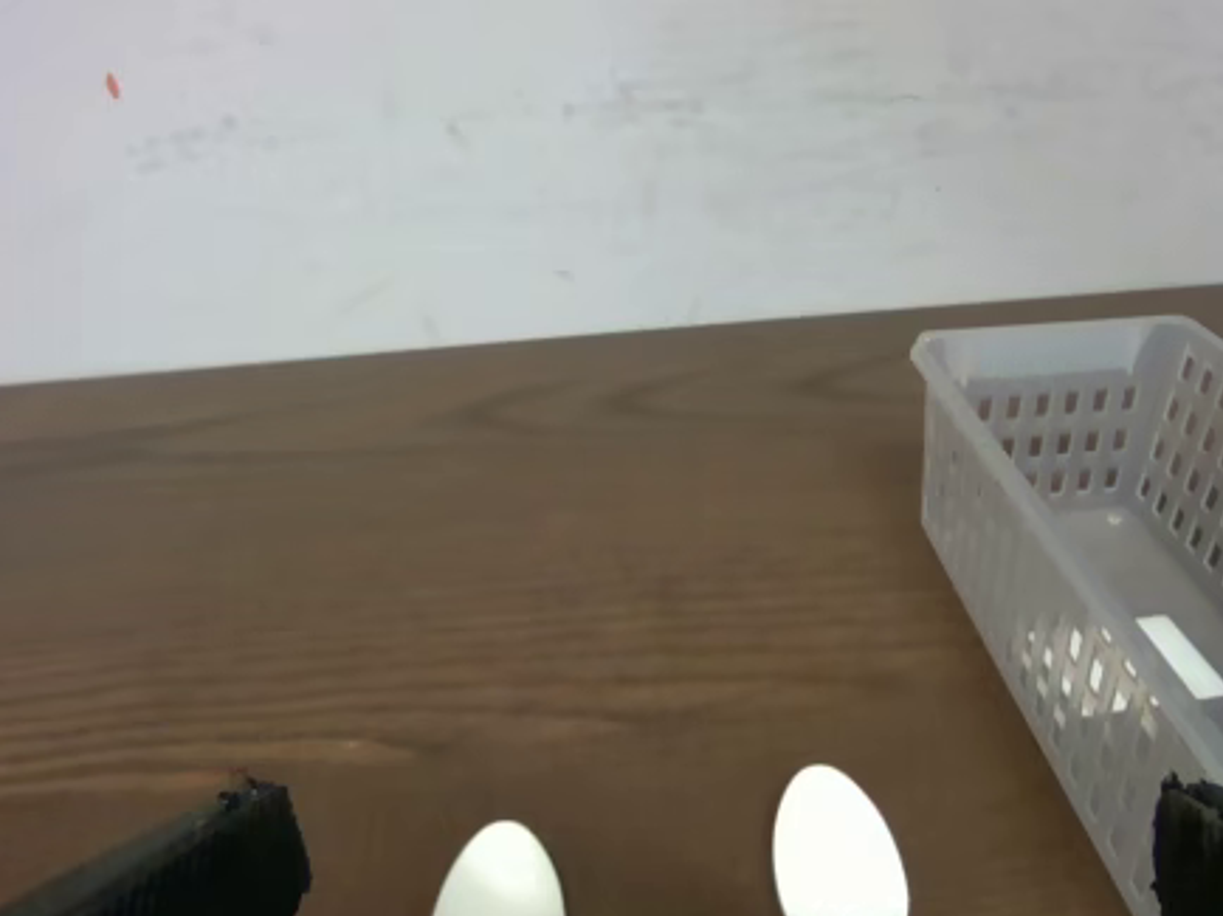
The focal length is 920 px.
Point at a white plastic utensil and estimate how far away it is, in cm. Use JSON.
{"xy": [838, 869], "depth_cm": 26.4}
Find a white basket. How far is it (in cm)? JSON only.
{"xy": [1151, 489], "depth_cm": 41.2}
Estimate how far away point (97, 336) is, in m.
0.548
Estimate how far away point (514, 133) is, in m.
0.522
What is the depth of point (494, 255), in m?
0.560
